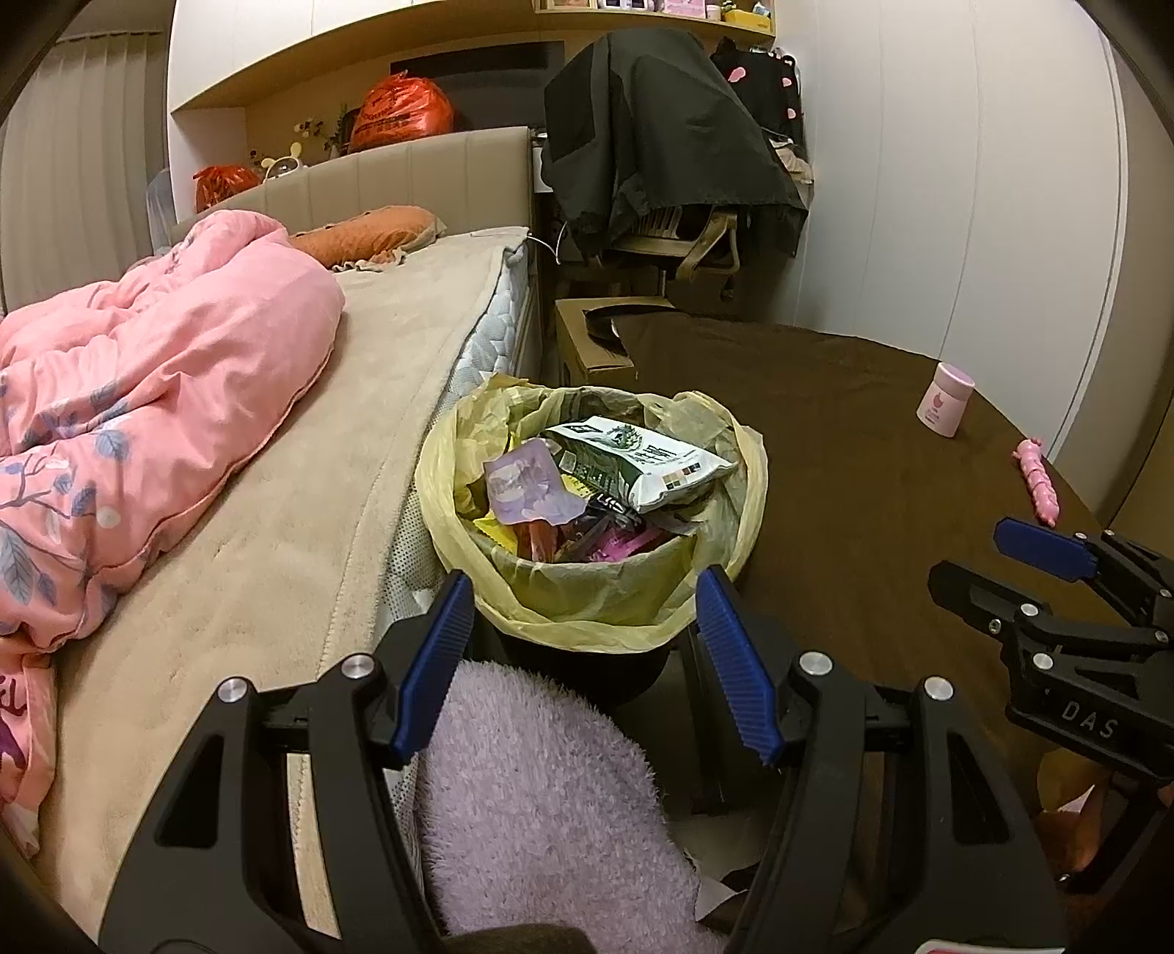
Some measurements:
Photographed from the same distance, which would take up fewer pixels in the image, the purple packet located at (523, 481) or the yellow bag located at (633, 604)?
Options: the yellow bag | the purple packet
the purple packet
Which would leave more of the scene visible when the robot holds it up to its camera, the yellow bag located at (633, 604) or the purple packet located at (523, 481)?
Options: the purple packet | the yellow bag
the purple packet
